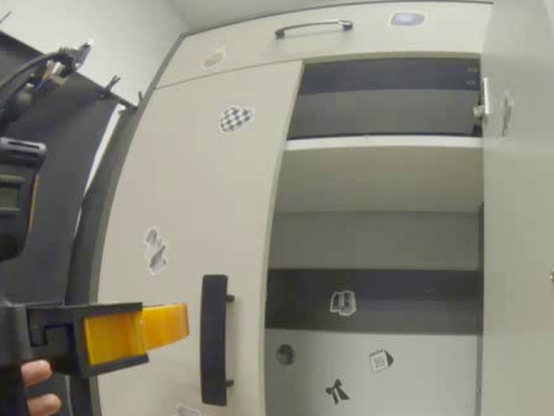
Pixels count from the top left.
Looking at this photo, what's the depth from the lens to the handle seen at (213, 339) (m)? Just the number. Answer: 0.201
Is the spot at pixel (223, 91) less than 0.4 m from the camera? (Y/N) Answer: Y
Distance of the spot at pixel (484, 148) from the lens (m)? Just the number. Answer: 0.207
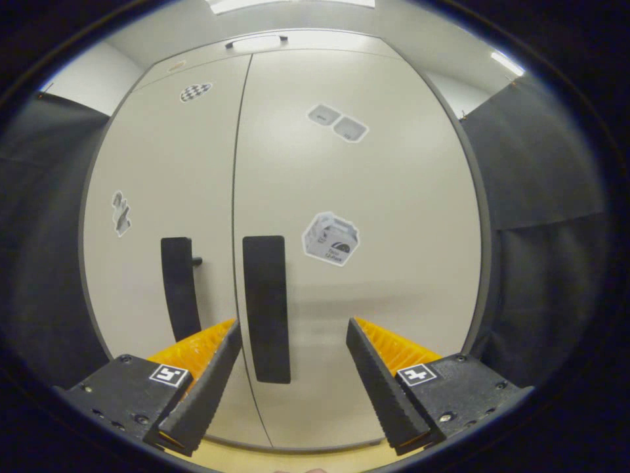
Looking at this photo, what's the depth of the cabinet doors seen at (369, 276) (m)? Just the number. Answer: 0.171
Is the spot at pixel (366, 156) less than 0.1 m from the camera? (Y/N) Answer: N
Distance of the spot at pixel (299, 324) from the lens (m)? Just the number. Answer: 0.167
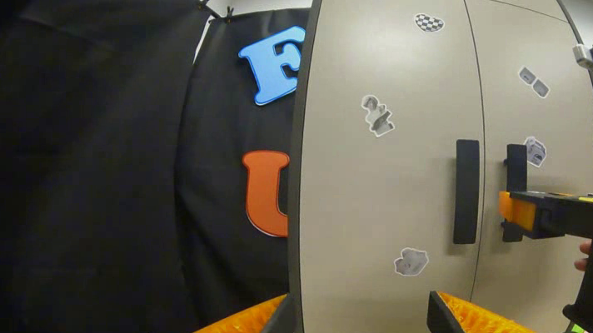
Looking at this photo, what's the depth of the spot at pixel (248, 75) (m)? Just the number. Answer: 0.866
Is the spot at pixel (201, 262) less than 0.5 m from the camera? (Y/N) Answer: N
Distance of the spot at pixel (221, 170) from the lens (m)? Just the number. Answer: 0.820
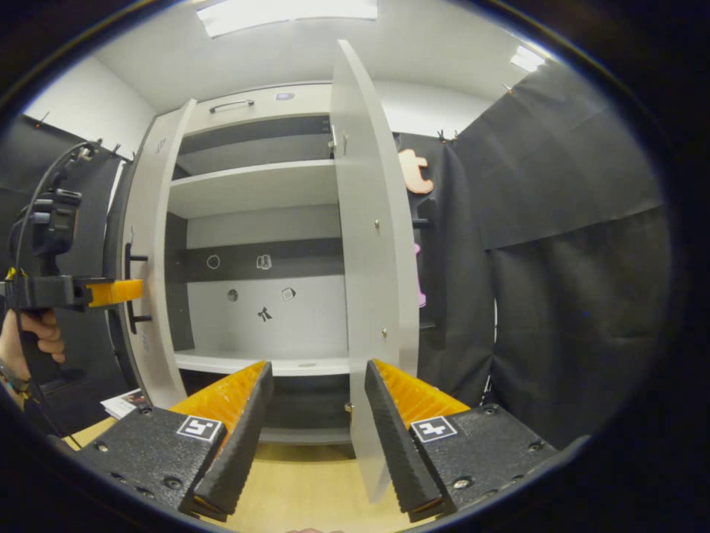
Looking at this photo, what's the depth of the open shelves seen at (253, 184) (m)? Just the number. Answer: 0.251
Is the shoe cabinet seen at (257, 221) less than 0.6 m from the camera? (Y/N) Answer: Y
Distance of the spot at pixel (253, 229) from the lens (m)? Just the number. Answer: 0.360
